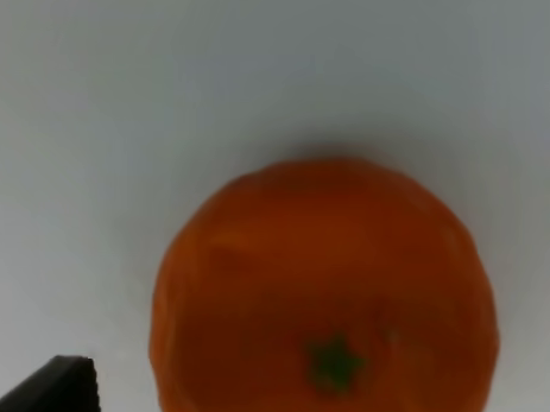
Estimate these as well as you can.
Prompt: From this vantage point, how far off is the point at (x=299, y=388)?
Response: 12.7 cm.

Prompt: how far the point at (x=532, y=135) from the point at (x=176, y=178)
Response: 8.9 cm.

Prompt: Is the point at (x=176, y=178) out past 40 cm from the camera?
Response: No.

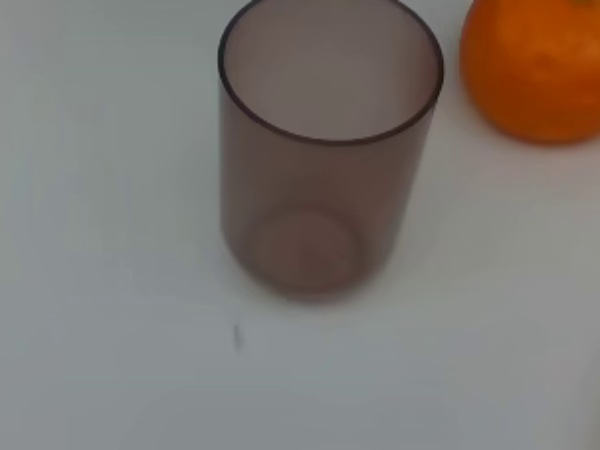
Prompt: From this vantage point, how far off is the point at (x=195, y=401)?
Response: 41.4 cm.

Prompt: how far the point at (x=305, y=324) from the point at (x=492, y=161)
Response: 11.1 cm.

Prompt: Is the point at (x=484, y=435) out past 80 cm from the camera?
Response: No.

